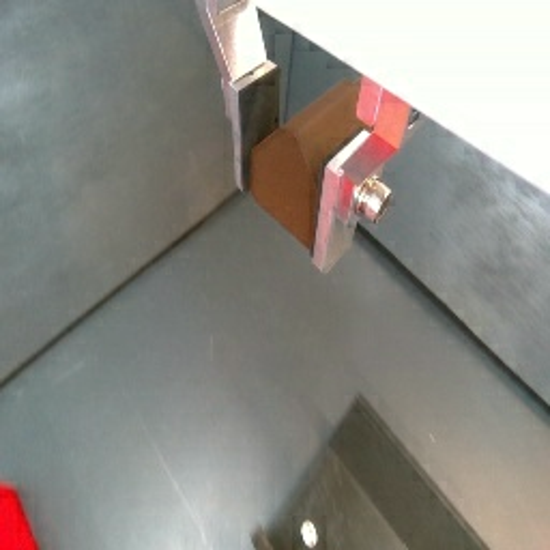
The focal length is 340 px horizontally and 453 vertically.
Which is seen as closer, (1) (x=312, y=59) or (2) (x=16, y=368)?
(2) (x=16, y=368)

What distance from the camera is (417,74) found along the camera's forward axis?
0.070 metres

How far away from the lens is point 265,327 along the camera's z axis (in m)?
0.310

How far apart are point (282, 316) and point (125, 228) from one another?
0.160 m

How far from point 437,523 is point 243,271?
218mm

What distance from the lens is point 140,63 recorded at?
0.308 metres

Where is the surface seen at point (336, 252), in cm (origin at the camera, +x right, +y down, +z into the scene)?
(2.6, -0.7, 12.9)

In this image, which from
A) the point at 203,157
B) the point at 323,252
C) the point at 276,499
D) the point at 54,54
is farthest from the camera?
the point at 203,157

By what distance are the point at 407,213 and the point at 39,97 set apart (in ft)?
1.092

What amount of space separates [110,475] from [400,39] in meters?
0.282

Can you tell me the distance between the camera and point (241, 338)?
0.305 metres

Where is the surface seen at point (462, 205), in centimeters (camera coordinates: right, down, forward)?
(17.6, -4.9, 30.2)

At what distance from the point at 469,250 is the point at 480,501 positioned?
0.154 meters

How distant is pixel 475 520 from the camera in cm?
24.5

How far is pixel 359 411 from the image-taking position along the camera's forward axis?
245mm

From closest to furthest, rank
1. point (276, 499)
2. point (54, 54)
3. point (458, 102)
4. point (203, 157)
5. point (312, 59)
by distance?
point (458, 102) → point (276, 499) → point (54, 54) → point (203, 157) → point (312, 59)

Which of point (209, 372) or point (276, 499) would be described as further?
point (209, 372)

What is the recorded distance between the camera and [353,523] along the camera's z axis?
0.780 ft

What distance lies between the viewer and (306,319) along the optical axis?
0.314m

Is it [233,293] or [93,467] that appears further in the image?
[233,293]

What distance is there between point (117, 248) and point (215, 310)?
102mm

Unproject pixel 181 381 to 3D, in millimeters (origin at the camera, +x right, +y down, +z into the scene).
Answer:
(-74, 67, 287)

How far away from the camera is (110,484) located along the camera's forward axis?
25.3 cm
